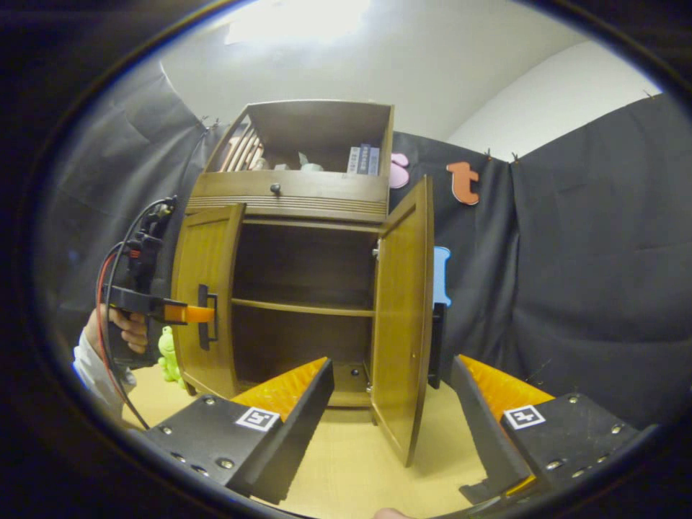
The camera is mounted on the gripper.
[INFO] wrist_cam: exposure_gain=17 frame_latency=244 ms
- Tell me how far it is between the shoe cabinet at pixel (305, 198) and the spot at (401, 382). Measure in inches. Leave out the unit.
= 19.3
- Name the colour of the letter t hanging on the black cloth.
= The letter t is orange-red.
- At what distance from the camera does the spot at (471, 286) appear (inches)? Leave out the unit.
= 36.6
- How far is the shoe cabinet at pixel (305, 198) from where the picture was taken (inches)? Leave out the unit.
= 21.7
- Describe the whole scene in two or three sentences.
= A wooden cabinet with its two doors open stands on a light wooden surface, with black cloth hung around it. Its two lower shelves look mostly empty, while the open section on top holds a few small items. A hand on the left holds a second gripper near the handle of the left door, and the camera's own gripper reaches in from the bottom.
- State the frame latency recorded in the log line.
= 244 ms
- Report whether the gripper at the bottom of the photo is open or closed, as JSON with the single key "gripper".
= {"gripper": "open"}
